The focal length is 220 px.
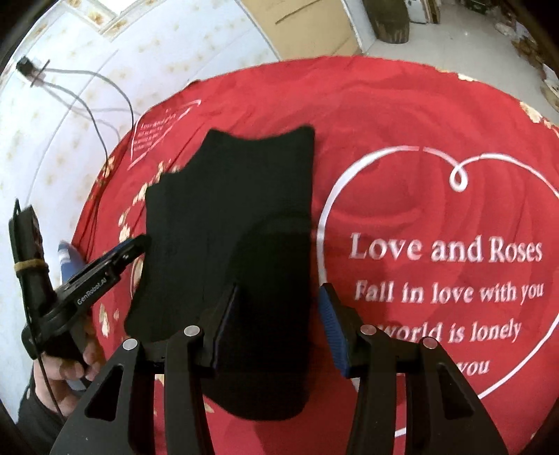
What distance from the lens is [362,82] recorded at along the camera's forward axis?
0.591 feet

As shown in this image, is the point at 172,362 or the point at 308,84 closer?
the point at 172,362

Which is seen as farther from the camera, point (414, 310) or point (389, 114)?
point (389, 114)

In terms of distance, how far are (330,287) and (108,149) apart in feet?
2.068

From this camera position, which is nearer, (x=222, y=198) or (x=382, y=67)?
(x=222, y=198)

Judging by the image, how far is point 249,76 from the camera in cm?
32.0

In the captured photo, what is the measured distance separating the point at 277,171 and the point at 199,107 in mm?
303

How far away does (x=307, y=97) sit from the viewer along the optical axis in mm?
202

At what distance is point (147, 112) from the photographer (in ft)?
1.393

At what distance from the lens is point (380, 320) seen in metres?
0.106

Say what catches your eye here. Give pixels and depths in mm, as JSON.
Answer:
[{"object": "red rose-printed bedspread", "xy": [402, 116], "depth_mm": 137}]

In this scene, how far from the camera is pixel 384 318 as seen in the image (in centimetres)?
10.5

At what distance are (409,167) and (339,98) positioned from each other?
111 millimetres

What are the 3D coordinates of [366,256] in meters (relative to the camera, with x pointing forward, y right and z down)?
(0.122, 0.053, 0.013)

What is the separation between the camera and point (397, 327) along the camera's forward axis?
0.099m

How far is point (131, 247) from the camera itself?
0.597 feet

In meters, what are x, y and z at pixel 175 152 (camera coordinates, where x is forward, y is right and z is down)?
(0.288, -0.158, -0.127)

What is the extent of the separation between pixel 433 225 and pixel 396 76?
7.45 inches
